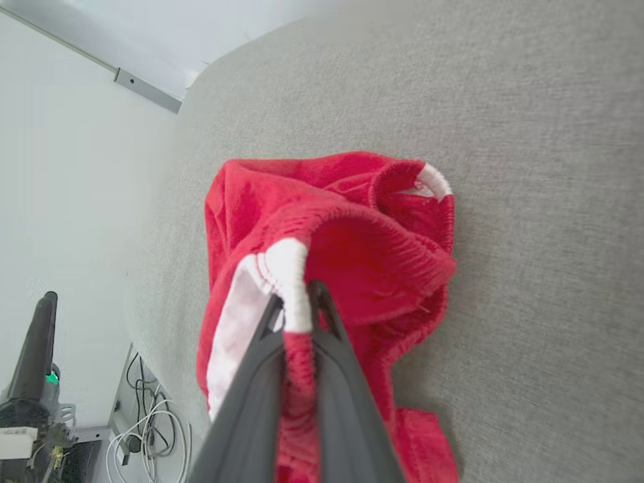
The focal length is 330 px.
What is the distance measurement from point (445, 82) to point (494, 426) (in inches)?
7.39

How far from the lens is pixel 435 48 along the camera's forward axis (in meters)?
0.217

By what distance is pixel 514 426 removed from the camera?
0.138 m

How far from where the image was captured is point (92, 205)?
2.856 ft

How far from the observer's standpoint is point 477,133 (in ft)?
0.590

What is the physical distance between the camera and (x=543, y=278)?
144 mm

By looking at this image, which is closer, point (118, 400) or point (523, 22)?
point (523, 22)

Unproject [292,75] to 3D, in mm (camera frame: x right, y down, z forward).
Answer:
(-29, -161, 316)

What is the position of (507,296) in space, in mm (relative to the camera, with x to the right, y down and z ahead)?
(83, 25, 150)

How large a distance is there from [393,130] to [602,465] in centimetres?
19.0

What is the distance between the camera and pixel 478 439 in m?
0.145

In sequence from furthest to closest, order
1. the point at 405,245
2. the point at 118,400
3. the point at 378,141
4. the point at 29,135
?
1. the point at 118,400
2. the point at 29,135
3. the point at 378,141
4. the point at 405,245

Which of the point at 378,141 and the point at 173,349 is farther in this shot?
the point at 173,349

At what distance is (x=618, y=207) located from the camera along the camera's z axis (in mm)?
134

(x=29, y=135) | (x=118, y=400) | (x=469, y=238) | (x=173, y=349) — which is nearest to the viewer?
(x=469, y=238)

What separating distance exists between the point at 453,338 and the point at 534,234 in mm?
60

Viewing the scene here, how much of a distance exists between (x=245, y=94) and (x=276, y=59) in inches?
2.06

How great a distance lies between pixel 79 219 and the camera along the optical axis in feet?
2.796

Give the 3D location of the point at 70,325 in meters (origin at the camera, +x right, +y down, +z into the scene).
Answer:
(-0.708, 0.238, 0.869)

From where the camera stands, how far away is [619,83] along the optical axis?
0.146 meters

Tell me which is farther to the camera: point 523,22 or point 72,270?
point 72,270

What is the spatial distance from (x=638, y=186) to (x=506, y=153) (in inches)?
2.13

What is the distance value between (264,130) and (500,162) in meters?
0.216
